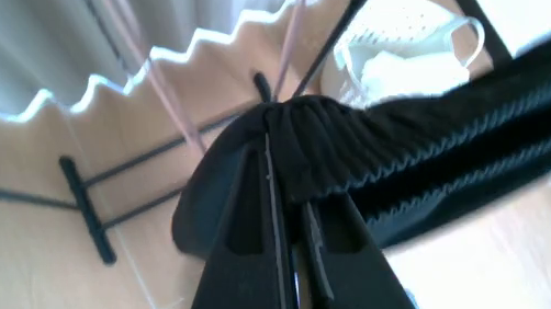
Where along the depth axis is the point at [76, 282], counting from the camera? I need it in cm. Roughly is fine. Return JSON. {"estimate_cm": 113}
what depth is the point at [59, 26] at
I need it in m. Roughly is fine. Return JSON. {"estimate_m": 0.91}
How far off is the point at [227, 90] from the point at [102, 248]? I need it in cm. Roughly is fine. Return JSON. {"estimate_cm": 71}
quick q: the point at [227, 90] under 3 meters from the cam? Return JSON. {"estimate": true}
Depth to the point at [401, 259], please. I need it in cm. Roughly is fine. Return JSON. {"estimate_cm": 135}
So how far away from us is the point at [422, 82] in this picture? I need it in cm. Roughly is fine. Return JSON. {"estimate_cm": 110}
